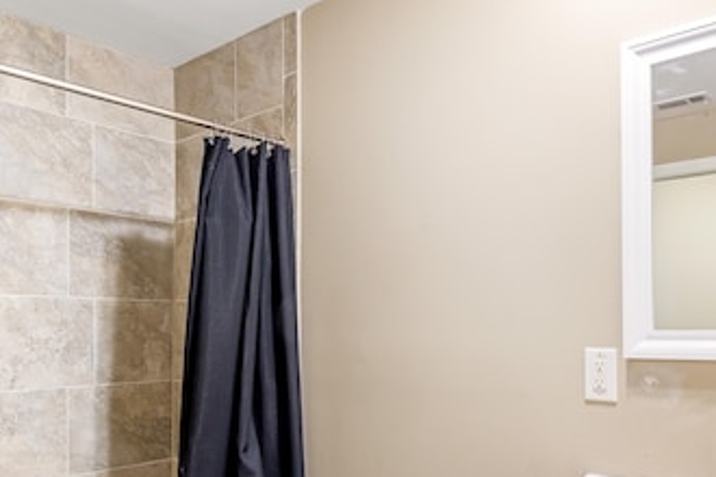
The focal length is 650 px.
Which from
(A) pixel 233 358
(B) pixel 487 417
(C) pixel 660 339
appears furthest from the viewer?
(A) pixel 233 358

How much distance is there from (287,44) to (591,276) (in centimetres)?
141

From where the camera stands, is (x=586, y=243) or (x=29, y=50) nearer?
(x=586, y=243)

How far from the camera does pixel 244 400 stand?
6.59 ft

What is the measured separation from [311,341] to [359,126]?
0.73 meters

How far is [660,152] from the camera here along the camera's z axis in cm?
146

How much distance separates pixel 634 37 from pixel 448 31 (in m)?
0.56

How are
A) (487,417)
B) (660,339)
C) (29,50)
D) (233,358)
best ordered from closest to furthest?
(660,339)
(487,417)
(233,358)
(29,50)

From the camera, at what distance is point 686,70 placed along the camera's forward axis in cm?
144

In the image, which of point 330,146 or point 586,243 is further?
point 330,146

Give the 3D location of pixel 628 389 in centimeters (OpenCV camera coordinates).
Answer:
(63, 35, 144)

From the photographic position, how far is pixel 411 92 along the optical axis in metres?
1.99

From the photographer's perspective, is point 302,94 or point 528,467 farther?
point 302,94

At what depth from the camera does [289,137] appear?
2.35 m

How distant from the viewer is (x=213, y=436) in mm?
1979

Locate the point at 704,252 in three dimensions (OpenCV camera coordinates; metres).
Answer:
(0.76, 0.03, 1.38)

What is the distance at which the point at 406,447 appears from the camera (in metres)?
1.88

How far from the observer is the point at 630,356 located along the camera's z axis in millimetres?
1436

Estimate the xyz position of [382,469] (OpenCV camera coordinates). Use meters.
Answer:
(0.08, 0.71, 1.93)

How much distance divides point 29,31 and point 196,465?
1.68 meters

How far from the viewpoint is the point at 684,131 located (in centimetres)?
144

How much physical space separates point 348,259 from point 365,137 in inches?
15.3

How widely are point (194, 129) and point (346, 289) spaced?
3.73 feet
